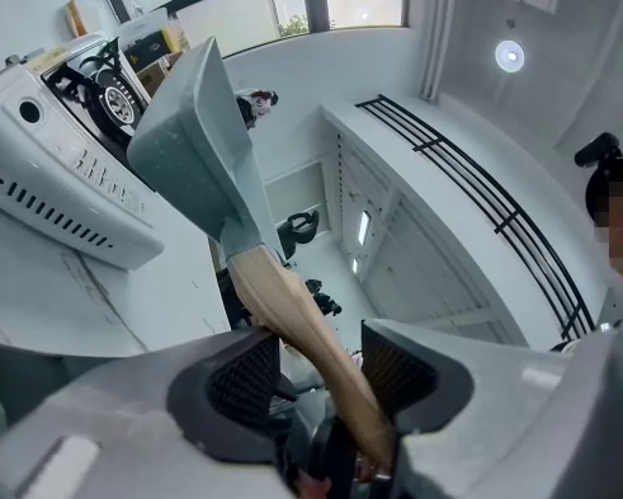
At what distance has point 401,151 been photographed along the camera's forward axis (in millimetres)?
2098

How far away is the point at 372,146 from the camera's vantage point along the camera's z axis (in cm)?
216.1

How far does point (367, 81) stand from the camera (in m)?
2.423

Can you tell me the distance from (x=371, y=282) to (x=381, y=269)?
975 mm

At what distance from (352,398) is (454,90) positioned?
14.520 feet

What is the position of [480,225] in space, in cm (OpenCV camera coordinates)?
(176.7, -20.2, 160.6)

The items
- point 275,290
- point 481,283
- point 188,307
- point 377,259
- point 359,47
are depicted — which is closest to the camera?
point 275,290

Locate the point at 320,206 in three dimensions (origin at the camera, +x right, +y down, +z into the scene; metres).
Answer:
(0.225, -1.088, 4.739)

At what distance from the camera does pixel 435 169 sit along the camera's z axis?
2.029 meters

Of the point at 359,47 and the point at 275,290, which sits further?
the point at 359,47

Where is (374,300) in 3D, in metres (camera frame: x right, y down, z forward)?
(1.651, 1.358, 4.885)

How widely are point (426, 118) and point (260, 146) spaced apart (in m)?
2.885

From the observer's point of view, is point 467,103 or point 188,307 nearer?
point 188,307

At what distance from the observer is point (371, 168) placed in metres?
2.761

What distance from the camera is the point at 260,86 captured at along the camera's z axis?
2.044 meters

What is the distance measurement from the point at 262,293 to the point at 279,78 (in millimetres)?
3094

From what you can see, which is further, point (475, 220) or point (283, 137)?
point (283, 137)

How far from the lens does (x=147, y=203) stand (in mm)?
200

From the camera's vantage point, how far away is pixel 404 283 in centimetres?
344.1

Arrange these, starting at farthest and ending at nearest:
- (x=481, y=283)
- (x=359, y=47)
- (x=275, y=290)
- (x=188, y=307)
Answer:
(x=359, y=47) → (x=481, y=283) → (x=188, y=307) → (x=275, y=290)

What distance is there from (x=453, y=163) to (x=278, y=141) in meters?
2.724

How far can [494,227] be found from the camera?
5.417ft

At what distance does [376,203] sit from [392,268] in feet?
4.448
